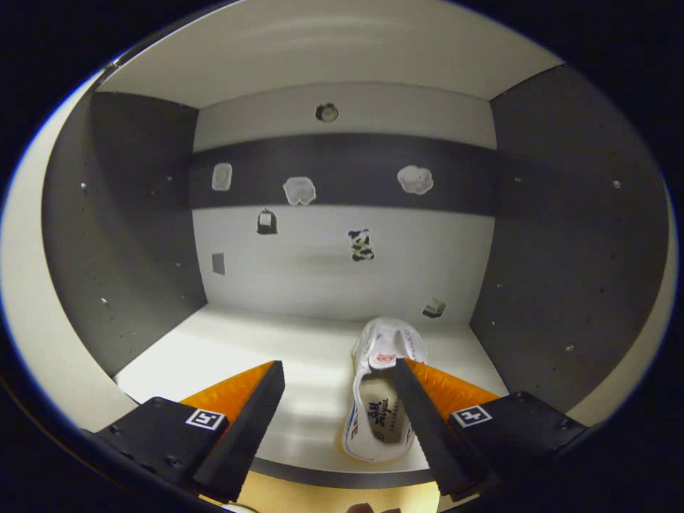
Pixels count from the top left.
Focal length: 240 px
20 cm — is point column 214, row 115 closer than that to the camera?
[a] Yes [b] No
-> [b]
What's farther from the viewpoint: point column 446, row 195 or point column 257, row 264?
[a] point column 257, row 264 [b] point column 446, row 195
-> [a]
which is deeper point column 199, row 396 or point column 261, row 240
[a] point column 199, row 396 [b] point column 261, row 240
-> [b]
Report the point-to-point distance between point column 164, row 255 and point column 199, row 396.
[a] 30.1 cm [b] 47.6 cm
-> [a]
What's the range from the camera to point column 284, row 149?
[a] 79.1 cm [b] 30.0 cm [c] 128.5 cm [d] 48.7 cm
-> [b]
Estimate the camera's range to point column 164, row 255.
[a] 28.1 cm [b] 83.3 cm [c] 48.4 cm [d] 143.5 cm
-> [a]
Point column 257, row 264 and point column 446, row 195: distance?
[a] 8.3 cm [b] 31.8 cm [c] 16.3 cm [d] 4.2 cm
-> [b]
